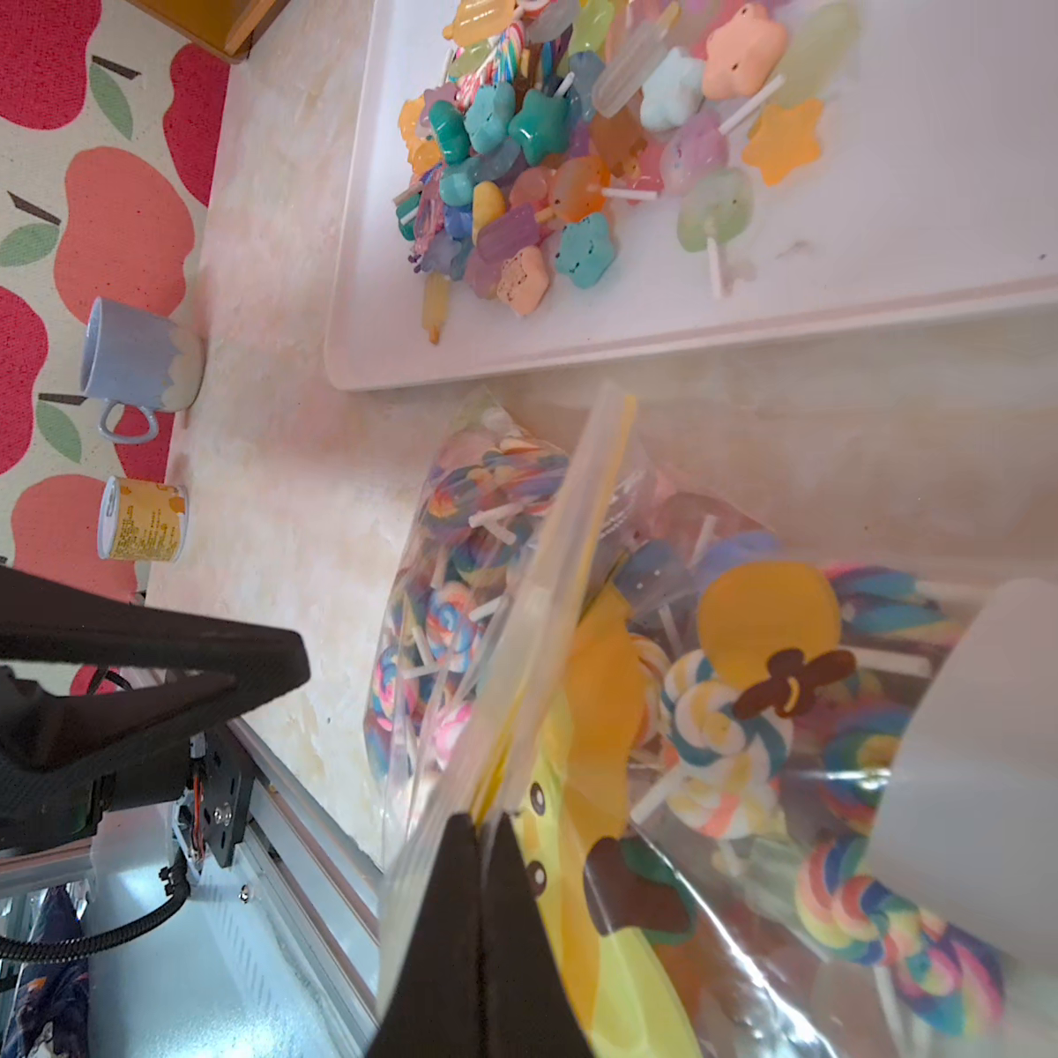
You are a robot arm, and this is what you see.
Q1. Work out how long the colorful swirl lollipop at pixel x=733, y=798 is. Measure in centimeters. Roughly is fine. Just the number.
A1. 2

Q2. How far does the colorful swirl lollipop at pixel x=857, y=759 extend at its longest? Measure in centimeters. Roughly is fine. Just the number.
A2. 2

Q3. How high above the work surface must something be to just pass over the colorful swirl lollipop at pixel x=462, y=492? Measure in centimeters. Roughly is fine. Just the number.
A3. 5

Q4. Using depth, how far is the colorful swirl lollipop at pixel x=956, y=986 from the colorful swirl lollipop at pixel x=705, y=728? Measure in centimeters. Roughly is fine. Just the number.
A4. 6

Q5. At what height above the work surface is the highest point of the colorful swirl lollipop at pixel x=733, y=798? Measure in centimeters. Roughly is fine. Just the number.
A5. 5

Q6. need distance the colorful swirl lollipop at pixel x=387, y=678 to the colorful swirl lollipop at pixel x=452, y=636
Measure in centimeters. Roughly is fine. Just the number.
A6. 4

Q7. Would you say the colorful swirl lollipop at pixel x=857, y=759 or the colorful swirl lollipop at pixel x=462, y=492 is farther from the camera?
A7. colorful swirl lollipop at pixel x=462, y=492

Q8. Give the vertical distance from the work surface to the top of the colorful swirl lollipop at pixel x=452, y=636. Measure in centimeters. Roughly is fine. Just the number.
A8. 5

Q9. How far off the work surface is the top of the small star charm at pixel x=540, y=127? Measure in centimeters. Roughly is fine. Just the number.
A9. 3

